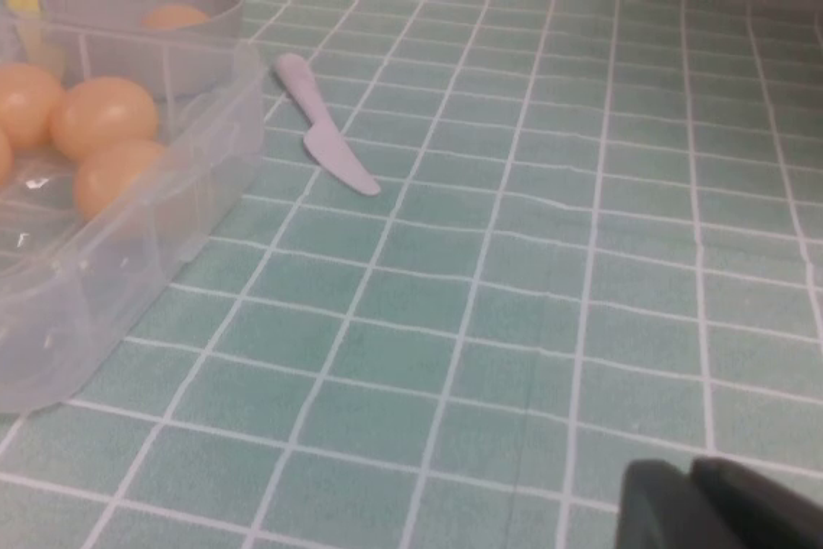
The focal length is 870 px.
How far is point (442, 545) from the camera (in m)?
0.28
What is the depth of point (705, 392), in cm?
33.1
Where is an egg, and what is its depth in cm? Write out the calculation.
Position in the image: (106, 111)
Edges: (50, 131), (152, 98)
Apparent size = √((152 − 50)² + (131 − 98)²) = 107 px
Actual size ≈ 5.3 cm
Depth = focal length × actual size / apparent size = 870 × 5.3 / 107 = 43.1 cm
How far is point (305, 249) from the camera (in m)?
0.40
